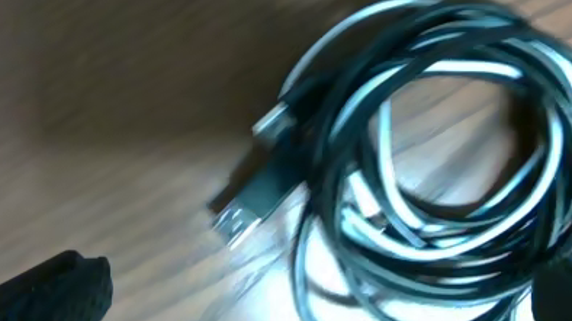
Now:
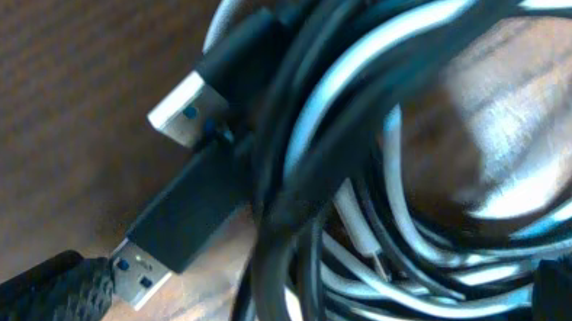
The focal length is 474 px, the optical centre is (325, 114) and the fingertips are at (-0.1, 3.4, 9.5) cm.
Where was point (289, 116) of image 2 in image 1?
[329, 121]
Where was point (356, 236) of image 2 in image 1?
[364, 199]
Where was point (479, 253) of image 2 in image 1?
[440, 222]
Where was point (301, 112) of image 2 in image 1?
[336, 118]
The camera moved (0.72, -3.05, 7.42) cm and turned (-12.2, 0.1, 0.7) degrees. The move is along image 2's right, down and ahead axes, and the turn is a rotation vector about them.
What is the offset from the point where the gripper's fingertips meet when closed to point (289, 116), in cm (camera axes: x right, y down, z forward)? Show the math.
In image 1: (329, 121)
Lens distortion: small
Corrected for the turn = (329, 121) rotated by (12.2, -0.1, -0.7) degrees = (328, 19)
Shift in y = 19 - 116 = -97 px
Pixels from centre = 19 - 114 = -95 px
Depth = (focal length * move down - pixels from centre * move ahead) / shift = (474 * (-3.05) - (-95) * 7.42) / (-97) = (-1445.7 - (-704.9)) / (-97) = -740.8 / (-97) = 7.6 cm
Right of the camera = (x - centre x) * depth / focal length = (289 - 325) * 7.6 / 474 = -0.6 cm
Down from the camera = (y - centre y) * depth / focal length = (116 - 114) * 7.6 / 474 = 0.0 cm
Offset = (right, down, depth) - fingertips = (-0.6, 0.0, 7.6) - (-0.1, 3.4, 9.5) = (-0.5, -3.4, -1.9) cm
Between the fingers? no
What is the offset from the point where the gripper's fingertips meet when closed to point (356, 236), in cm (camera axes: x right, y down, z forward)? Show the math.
In image 1: (364, 199)
Lens distortion: small
Corrected for the turn = (364, 199) rotated by (12.2, -0.1, -0.7) degrees = (363, 97)
Shift in y = 97 - 236 = -139 px
Pixels from centre = 97 - 114 = -17 px
Depth = (focal length * move down - pixels from centre * move ahead) / shift = (474 * (-3.05) - (-17) * 7.42) / (-139) = (-1445.7 - (-126.14)) / (-139) = -1319.56 / (-139) = 9.5 cm
Right of the camera = (x - centre x) * depth / focal length = (356 - 325) * 9.5 / 474 = 0.6 cm
Down from the camera = (y - centre y) * depth / focal length = (236 - 114) * 9.5 / 474 = 2.4 cm
Offset = (right, down, depth) - fingertips = (0.6, 2.4, 9.5) - (-0.1, 3.4, 9.5) = (0.7, -1.0, 0.0) cm
Between the fingers? yes
